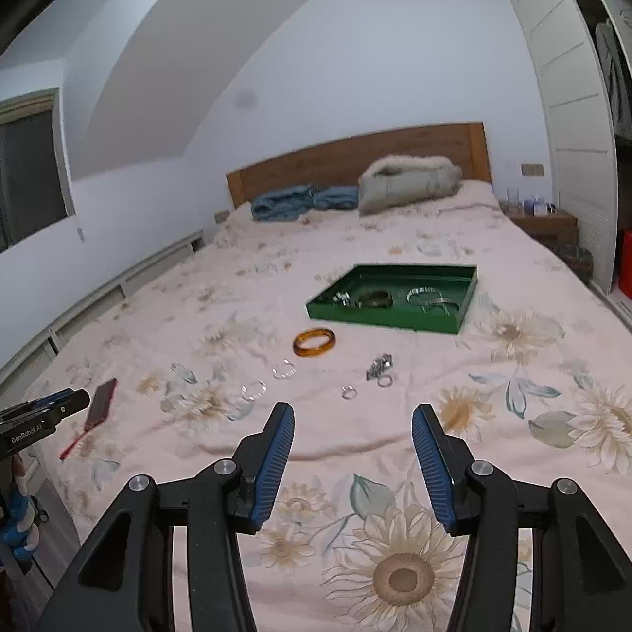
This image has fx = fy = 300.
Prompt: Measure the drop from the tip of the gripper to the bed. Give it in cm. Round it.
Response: 17 centimeters

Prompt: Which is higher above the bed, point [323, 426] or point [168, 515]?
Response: point [168, 515]

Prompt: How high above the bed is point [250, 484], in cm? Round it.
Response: 21 centimeters

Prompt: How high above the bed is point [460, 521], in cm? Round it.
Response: 20 centimeters

